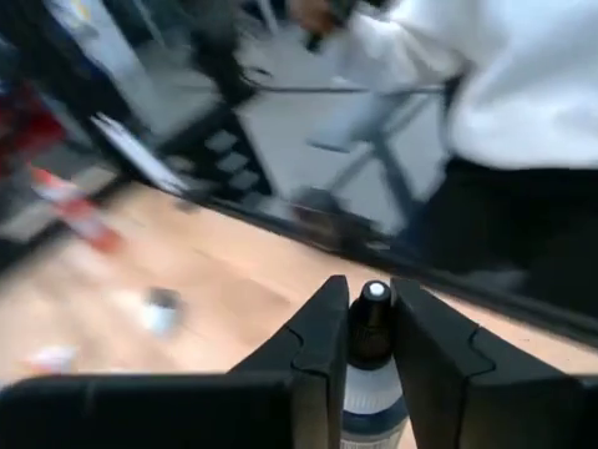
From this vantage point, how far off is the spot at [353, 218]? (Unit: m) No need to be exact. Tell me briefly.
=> The spot at [353, 218] sits about 0.33 metres away.
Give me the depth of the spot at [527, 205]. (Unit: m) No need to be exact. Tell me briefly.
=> Close to 0.58 metres.
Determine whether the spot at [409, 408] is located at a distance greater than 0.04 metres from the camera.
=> yes
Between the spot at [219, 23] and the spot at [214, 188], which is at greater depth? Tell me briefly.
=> That's the spot at [219, 23].
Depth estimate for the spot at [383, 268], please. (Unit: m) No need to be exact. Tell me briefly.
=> Maybe 0.33 metres.
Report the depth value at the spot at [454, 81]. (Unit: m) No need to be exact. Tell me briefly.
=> 0.66 metres.
